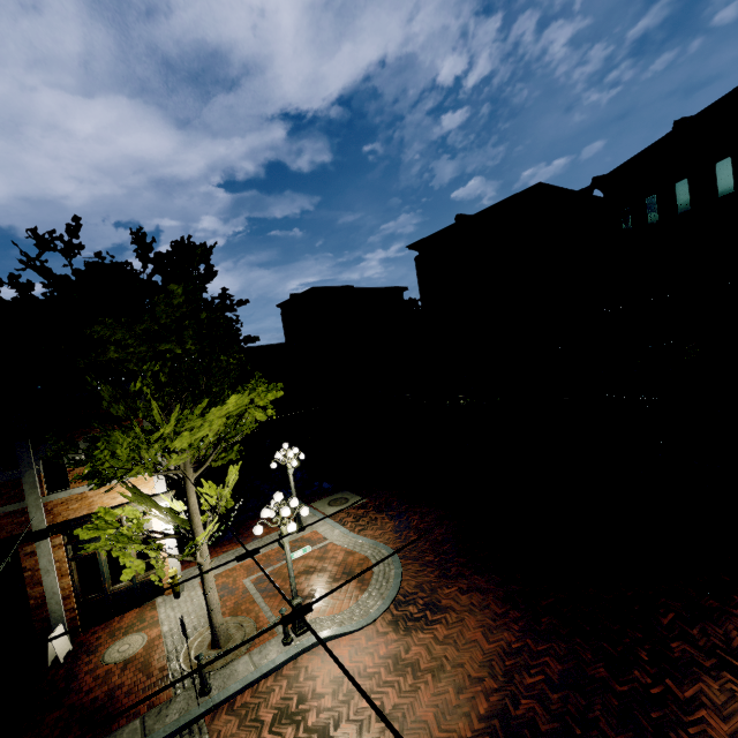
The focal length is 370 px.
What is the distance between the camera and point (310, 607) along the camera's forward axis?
2992 millimetres

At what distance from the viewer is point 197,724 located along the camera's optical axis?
7.59 m

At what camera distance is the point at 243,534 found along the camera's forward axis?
1573 centimetres

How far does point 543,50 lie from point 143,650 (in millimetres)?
107040

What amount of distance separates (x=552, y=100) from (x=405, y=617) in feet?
334

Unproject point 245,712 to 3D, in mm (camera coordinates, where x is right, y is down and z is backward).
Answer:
(-2586, 7158, -7699)

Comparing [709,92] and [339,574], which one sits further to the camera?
[709,92]

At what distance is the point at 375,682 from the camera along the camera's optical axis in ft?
26.1

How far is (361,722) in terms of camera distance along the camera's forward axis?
7129 mm

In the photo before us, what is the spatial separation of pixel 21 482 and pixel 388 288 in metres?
42.6

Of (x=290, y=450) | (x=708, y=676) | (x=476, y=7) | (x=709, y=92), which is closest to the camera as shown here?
(x=708, y=676)

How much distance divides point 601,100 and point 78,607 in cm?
10345

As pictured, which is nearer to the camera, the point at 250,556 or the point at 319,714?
the point at 250,556

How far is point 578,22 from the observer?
231ft

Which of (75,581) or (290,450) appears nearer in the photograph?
(75,581)

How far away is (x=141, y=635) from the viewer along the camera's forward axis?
10.3 metres

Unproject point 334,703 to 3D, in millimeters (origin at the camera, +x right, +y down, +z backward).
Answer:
(-699, 6887, -7586)

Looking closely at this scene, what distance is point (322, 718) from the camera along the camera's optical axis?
7.31 m

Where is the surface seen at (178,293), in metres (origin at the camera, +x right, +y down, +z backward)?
(-3.81, -1.51, -7.37)

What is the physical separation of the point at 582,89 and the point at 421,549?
97.8 meters

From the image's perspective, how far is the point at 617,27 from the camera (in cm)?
6700

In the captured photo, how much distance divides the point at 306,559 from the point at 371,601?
3.41 m

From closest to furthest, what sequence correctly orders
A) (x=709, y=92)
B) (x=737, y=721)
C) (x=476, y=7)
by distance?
(x=737, y=721) → (x=709, y=92) → (x=476, y=7)
